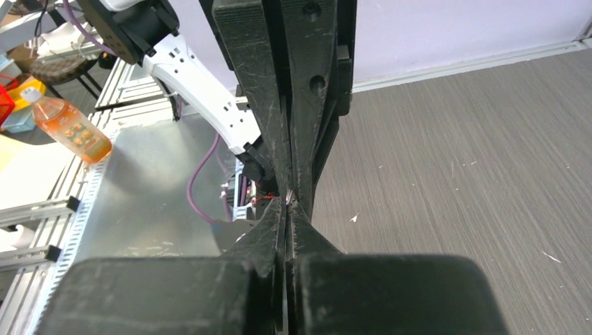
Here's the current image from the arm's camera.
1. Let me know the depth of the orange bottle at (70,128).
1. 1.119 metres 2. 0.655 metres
2. 0.655 metres
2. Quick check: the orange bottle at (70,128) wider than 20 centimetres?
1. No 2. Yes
1. No
